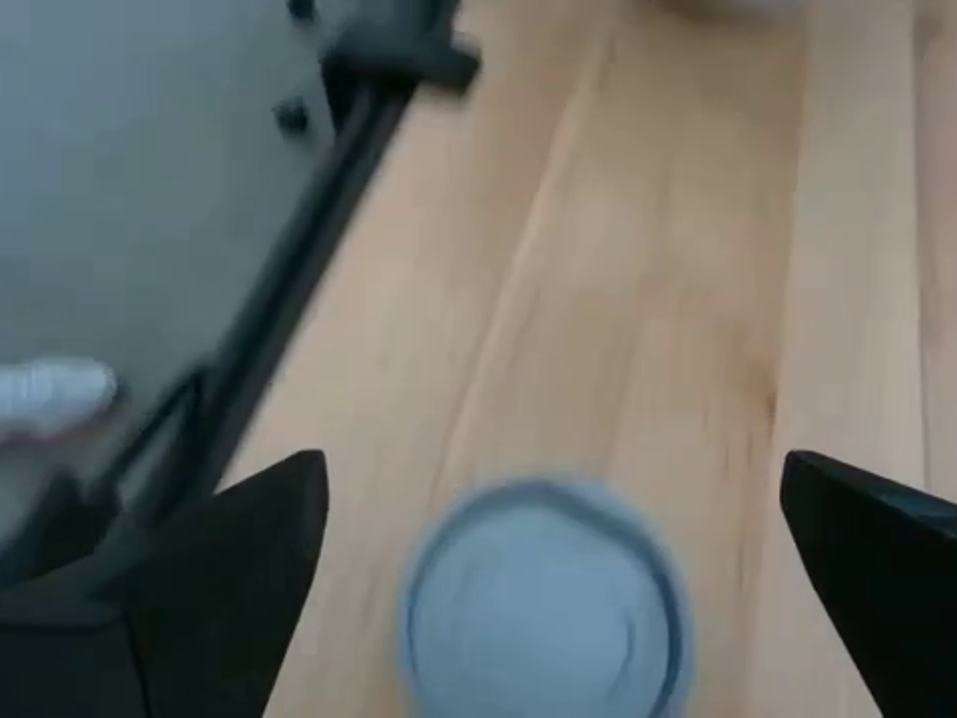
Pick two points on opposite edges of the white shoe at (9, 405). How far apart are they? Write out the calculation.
True span ≈ 11.0 cm
Edge pixels: (3, 368), (16, 439)
Apparent span = sqrt((16 - 3)^2 + (439 - 368)^2) = 72 px
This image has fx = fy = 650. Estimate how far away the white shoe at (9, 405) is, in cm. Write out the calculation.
Depth = focal length * true span / apparent span = 650 * 11.0 / 72 = 99.3 cm
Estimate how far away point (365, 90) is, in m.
0.259
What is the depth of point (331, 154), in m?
0.242
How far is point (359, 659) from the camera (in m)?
0.162
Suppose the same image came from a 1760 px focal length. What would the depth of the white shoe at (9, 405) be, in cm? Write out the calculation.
Depth = focal length * true span / apparent span = 1760 * 11.0 / 72 = 268.9 cm
